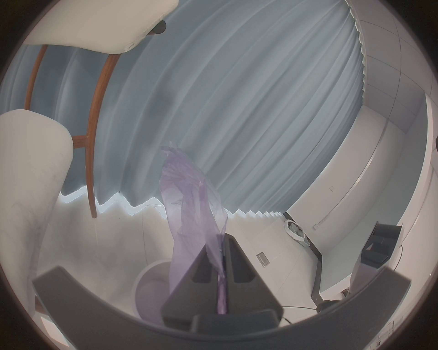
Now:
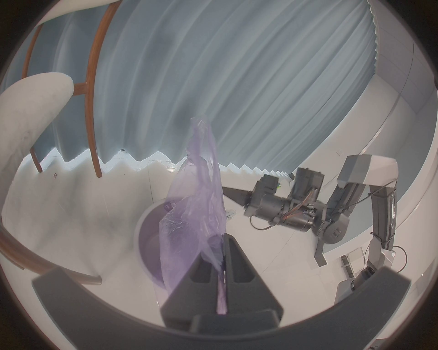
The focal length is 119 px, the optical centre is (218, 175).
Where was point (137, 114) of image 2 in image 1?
[136, 165]
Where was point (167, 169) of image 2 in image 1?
[161, 215]
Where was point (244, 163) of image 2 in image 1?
[238, 208]
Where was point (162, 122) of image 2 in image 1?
[159, 172]
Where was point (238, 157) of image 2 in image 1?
[232, 203]
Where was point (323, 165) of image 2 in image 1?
[317, 202]
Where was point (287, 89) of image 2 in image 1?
[279, 141]
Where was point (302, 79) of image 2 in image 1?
[294, 129]
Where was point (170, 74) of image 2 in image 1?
[169, 132]
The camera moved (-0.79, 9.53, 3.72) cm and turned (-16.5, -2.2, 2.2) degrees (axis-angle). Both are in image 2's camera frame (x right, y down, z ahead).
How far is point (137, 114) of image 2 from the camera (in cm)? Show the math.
Same point in image 1: (136, 165)
Lens distortion: too large to triangulate
Depth by eye ≈ 40.8 cm
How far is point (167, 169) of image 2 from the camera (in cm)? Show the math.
Same point in image 1: (161, 215)
Lens distortion: too large to triangulate
Depth by eye ≈ 69.0 cm
